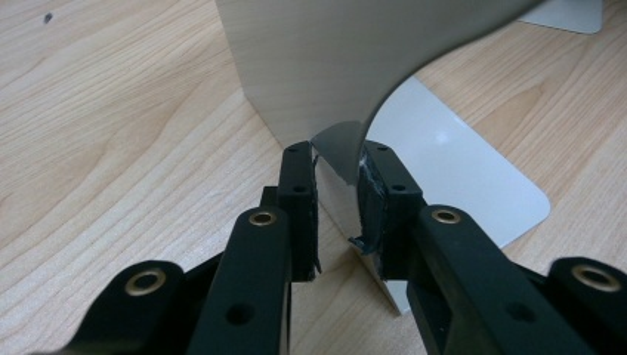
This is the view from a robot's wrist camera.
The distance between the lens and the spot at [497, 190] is 13.5 cm.
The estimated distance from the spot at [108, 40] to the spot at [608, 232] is 29.1 cm.
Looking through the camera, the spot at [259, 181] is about 14.8 cm away.
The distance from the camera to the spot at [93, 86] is 18.8 cm.
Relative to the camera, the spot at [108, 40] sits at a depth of 21.3 cm.
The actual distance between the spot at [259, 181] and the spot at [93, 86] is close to 12.6 cm.
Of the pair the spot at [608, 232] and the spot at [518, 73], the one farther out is the spot at [518, 73].
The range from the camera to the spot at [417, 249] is 7.8 cm.
